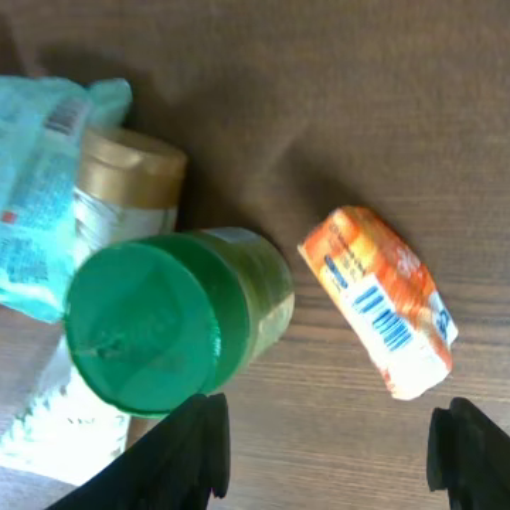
**Question:** How far from the camera would you say the green lid at (x=140, y=325) is?
1) 11.6 cm
2) 8.1 cm
3) 23.6 cm
4) 16.5 cm
**Answer:** 4) 16.5 cm

**Question:** Is the green lid at (x=140, y=325) rightward of where the gripper currently is?
1) Yes
2) No
**Answer:** 2) No

**Question:** Estimate the left/right move needed to align the gripper with the barcode label at (x=367, y=299). (in cm)
**Answer:** 1.6 cm to the right

**Question:** aim check on the green jar at (x=179, y=310), tolerance 2.2 cm
1) No
2) Yes
**Answer:** 1) No

**Question:** By how much should the gripper move forward to bring its tips level with the green jar at (x=179, y=310)?
1) 6.6 cm
2) 11.4 cm
**Answer:** 1) 6.6 cm

**Question:** How far ahead of the fingertips, along the approach axis, is the barcode label at (x=367, y=299)?
1) 4.0 cm
2) 7.9 cm
3) 15.7 cm
**Answer:** 2) 7.9 cm

